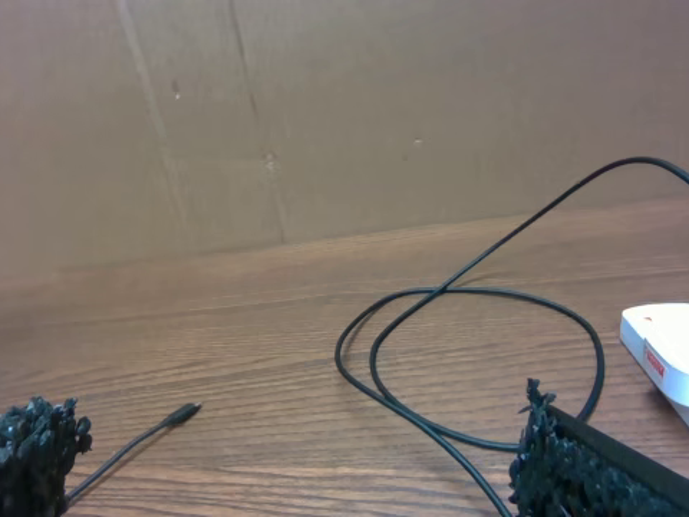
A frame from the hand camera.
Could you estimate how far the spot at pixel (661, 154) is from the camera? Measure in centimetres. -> 56.9 centimetres, roughly.
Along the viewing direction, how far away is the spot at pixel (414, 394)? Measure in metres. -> Around 0.357 metres.
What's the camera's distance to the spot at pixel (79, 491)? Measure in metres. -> Roughly 0.313 metres from the viewpoint.
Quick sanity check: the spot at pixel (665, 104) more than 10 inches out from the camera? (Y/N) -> Y.
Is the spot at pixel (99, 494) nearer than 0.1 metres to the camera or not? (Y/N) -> N.
